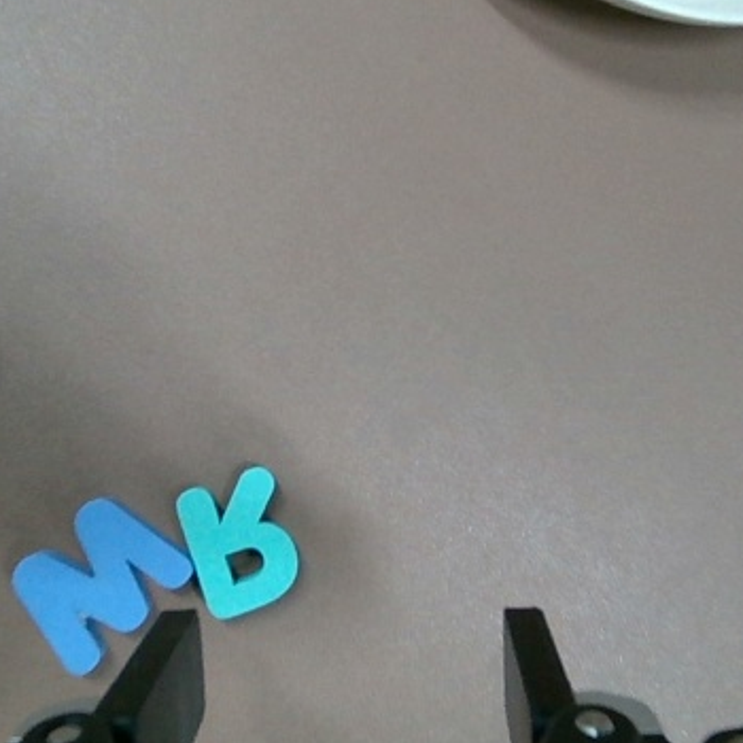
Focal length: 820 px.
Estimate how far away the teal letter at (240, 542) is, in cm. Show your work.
Actual span ≈ 2.9 cm
Endpoints: (227, 501), (262, 608)
Apparent span = sqrt((262 - 227)^2 + (608 - 501)^2) = 113 px
Distance = focal length * actual span / apparent span = 820 * 2.9 / 113 = 21.0 cm
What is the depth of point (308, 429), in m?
0.224
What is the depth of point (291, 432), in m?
0.223
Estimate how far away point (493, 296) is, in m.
0.238
